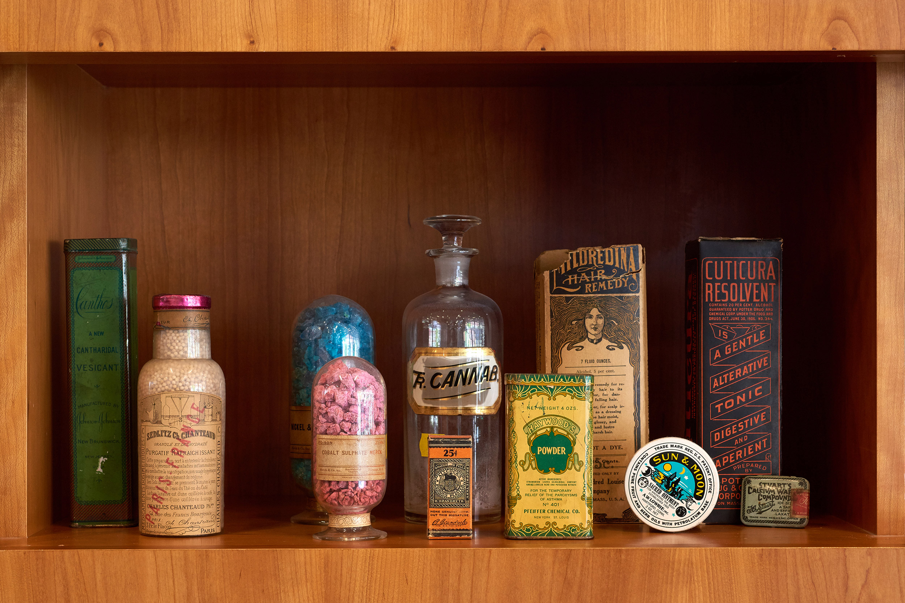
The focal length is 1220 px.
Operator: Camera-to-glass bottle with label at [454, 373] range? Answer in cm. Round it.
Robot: Roughly 83 cm.
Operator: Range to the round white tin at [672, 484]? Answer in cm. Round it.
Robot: Roughly 81 cm.
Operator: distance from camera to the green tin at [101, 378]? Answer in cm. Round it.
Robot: Roughly 83 cm.
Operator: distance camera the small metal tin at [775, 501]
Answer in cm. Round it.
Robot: Roughly 83 cm.
